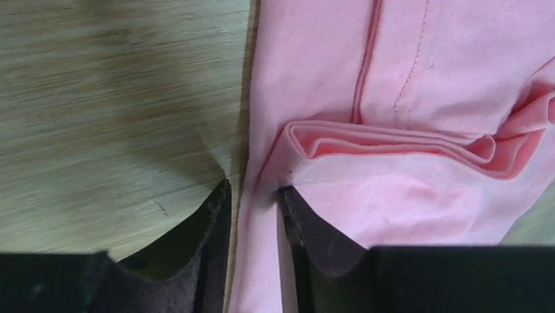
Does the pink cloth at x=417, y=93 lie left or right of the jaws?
right

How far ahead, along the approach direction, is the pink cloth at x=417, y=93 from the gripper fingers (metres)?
0.027

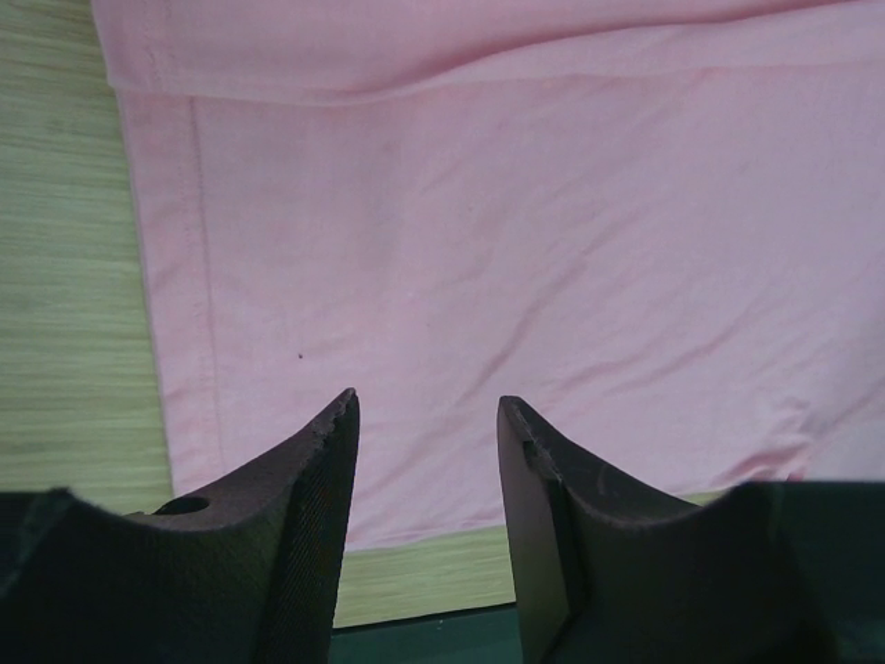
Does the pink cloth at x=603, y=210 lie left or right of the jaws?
right

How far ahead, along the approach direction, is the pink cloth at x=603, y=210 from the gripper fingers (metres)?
0.130

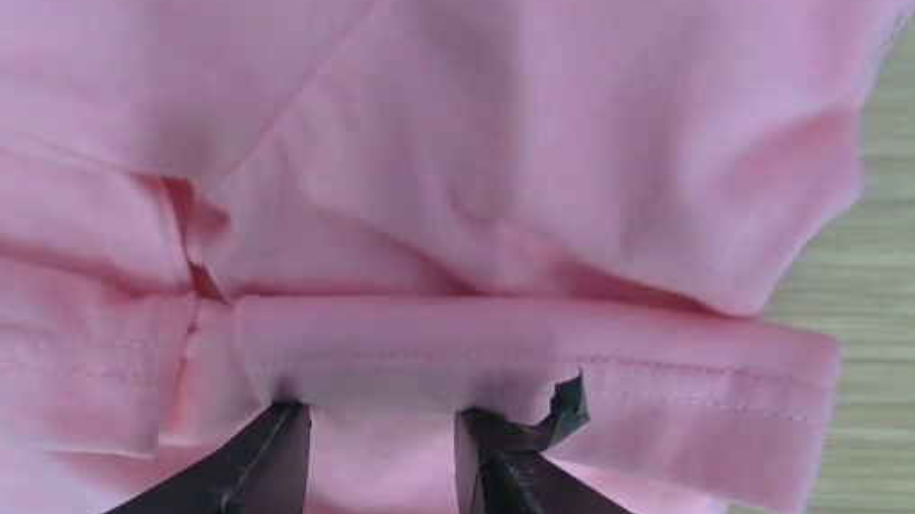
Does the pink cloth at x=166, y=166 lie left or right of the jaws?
left

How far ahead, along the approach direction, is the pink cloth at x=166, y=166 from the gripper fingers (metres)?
0.021

